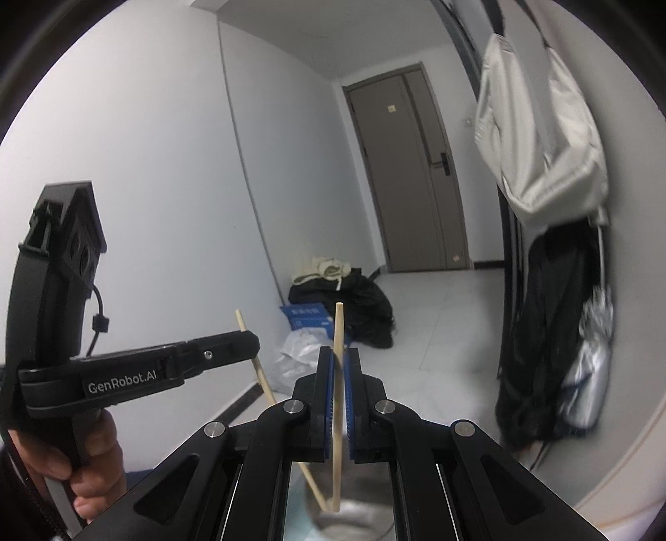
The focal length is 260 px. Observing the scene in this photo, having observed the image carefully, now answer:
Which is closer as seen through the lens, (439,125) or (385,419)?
(385,419)

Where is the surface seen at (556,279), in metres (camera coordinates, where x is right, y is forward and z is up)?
(0.306, 0.268, 0.013)

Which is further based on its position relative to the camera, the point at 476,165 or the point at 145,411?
the point at 476,165

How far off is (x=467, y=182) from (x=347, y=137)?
1218 mm

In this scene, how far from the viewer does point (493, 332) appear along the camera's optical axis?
1.249 meters

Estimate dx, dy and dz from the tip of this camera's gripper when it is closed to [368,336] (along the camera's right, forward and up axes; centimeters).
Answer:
(15.1, 124.1, -22.2)

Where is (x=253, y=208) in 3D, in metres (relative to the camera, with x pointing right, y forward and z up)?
(-0.467, 1.290, 0.430)

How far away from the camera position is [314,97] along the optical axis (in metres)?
1.772

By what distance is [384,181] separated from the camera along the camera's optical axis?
2319mm

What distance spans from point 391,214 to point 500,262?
45.84 inches

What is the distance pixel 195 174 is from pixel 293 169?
745mm

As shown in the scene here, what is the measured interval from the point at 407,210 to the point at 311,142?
1.113m

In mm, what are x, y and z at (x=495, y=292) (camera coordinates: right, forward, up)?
(1161, 1669, -34)

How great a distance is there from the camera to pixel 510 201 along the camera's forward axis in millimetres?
275

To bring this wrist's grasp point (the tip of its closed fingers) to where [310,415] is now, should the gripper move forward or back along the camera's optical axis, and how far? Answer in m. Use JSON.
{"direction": "back", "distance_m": 0.051}

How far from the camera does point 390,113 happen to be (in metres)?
1.974

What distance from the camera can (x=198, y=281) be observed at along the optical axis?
1010 mm

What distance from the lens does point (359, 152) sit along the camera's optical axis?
2258 mm

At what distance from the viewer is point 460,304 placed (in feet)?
5.508

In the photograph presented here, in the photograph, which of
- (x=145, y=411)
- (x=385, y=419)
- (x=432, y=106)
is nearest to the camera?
(x=385, y=419)

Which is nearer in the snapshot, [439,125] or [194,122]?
[194,122]

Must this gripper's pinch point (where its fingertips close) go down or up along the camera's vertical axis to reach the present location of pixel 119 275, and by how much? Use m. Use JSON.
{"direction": "up", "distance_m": 0.085}

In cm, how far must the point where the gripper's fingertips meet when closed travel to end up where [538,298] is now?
32.3

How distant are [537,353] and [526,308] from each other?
0.236 feet

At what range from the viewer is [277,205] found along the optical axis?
144.3cm

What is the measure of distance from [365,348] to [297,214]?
37.33 inches

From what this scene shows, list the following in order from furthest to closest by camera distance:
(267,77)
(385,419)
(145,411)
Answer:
(267,77)
(145,411)
(385,419)
